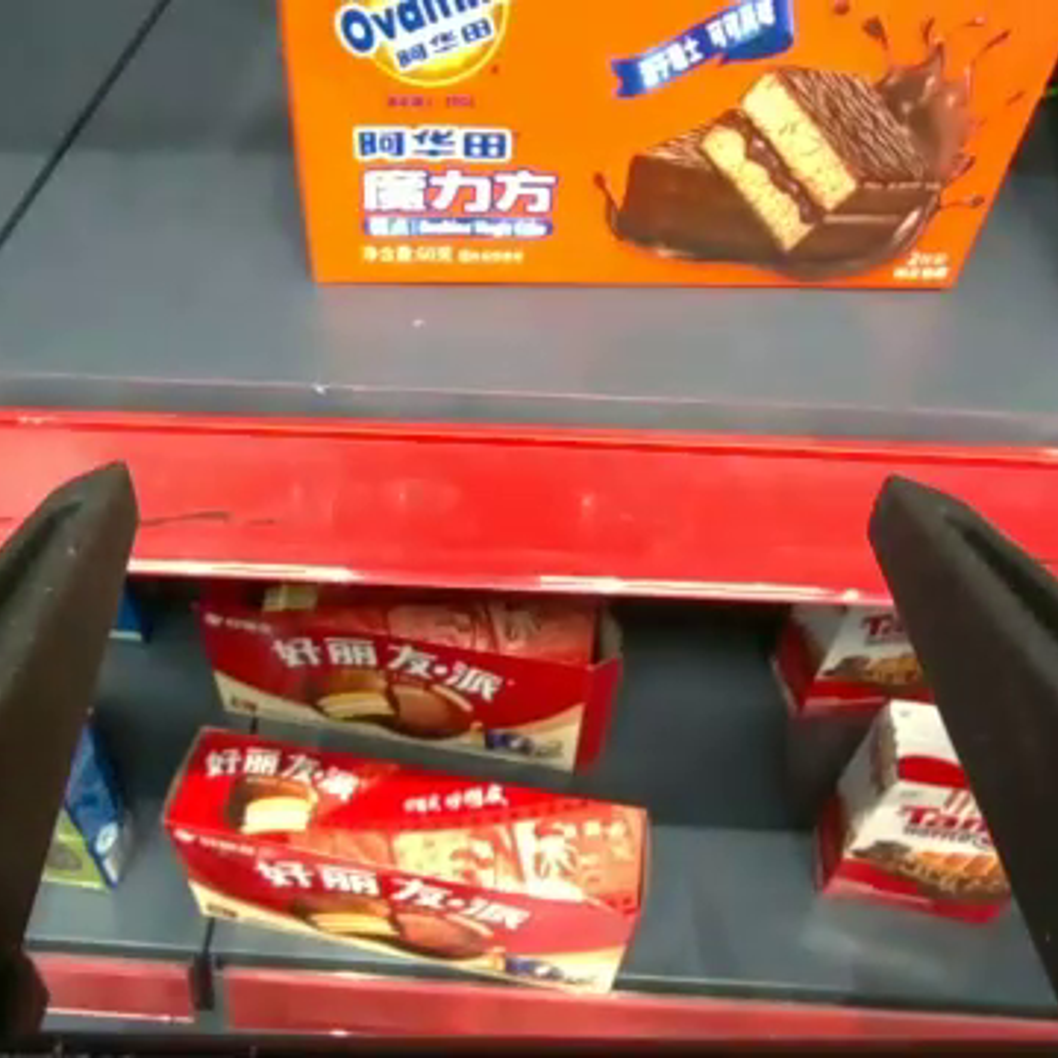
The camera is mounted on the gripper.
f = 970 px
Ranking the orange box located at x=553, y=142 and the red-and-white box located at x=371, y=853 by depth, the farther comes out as the red-and-white box.
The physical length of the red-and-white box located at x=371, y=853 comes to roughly 24.3cm.
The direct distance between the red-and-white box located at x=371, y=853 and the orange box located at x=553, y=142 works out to 36.3cm.
